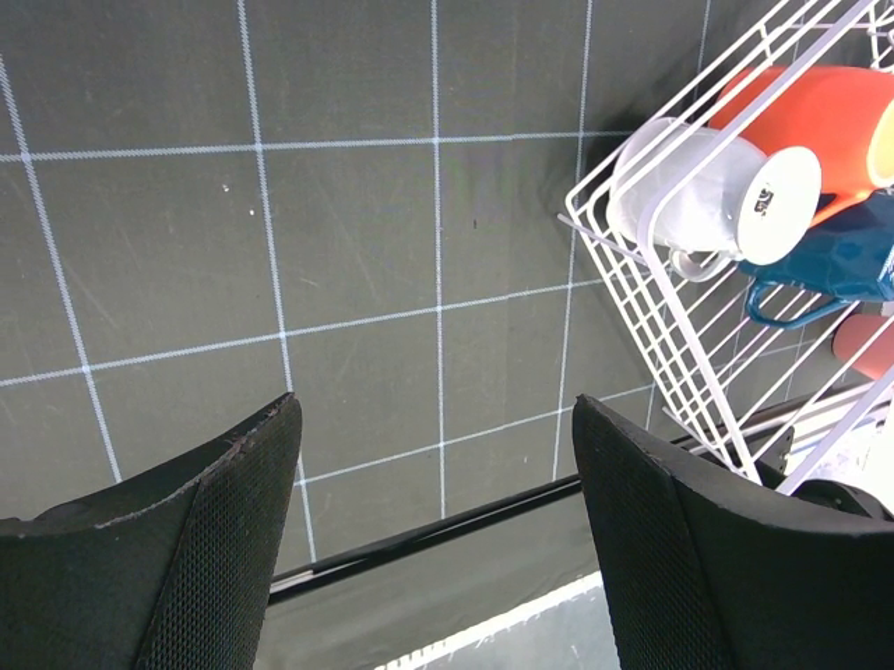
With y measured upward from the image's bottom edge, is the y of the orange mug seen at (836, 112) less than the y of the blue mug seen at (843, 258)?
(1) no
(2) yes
(1)
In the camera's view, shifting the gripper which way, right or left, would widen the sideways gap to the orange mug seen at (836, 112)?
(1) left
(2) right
(1)
